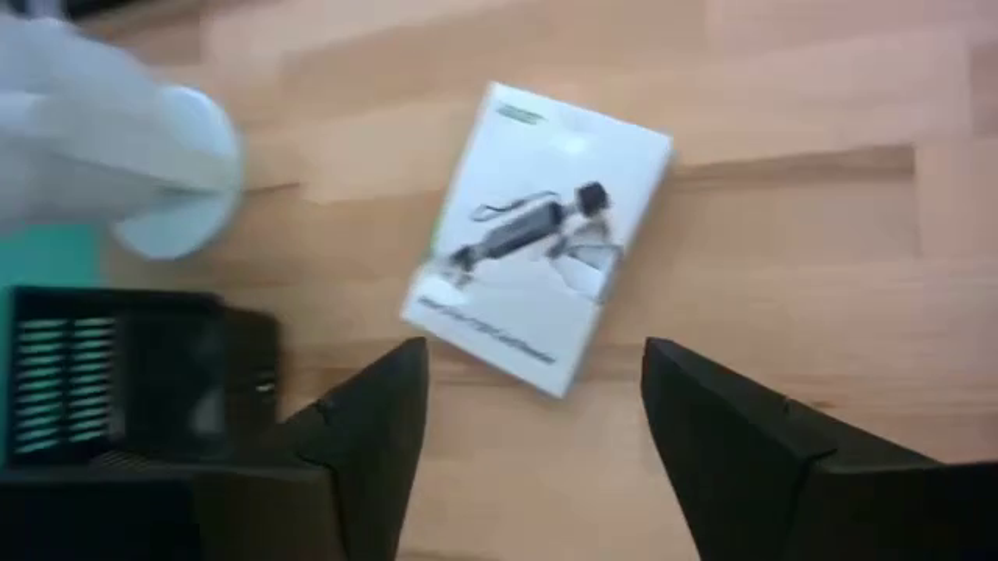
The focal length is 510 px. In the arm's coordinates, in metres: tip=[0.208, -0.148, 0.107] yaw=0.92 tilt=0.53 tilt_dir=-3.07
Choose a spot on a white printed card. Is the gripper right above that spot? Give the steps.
White printed card: pixel (538, 234)
Where the gripper would land: (619, 327)
Offset right in the image ≈ -0.033 m
Offset up in the image ≈ 0.040 m
Image right, in the arm's axes = (cos(yaw), sin(yaw)) = (cos(0.92), sin(0.92)) = (0.606, 0.796)
Image up, in the arm's axes = (-sin(yaw), cos(yaw)) = (-0.796, 0.606)
Move = offset right * image right + offset up * image up = -0.033 * (0.606, 0.796) + 0.040 * (-0.796, 0.606) = (-0.052, -0.002) m
Target = tip + move = (0.208, -0.148) + (-0.052, -0.002) = (0.156, -0.150) m
Length of the move = sqrt((-0.052)^2 + (-0.002)^2) = 0.052 m
Lined up (within 0.02 m)? 0.052 >= 0.02, so no
